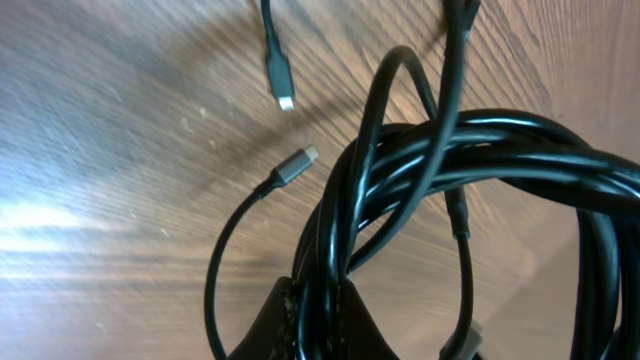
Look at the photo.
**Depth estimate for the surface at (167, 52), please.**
approximately 14.6cm

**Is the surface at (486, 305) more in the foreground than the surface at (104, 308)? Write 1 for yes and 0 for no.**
0

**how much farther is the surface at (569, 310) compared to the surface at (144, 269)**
approximately 54.3cm

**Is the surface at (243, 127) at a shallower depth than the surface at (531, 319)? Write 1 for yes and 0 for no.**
1

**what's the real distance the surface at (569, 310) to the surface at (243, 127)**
approximately 90.4cm

